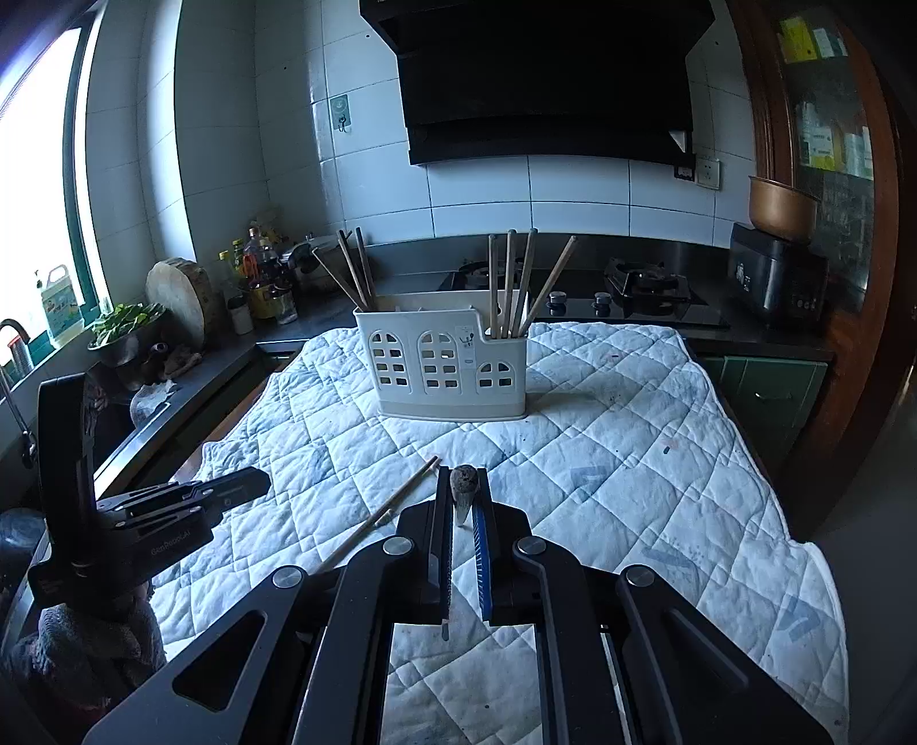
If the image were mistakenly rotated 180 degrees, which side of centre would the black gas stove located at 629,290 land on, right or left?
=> Left.
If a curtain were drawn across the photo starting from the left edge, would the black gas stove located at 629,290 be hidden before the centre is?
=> No.
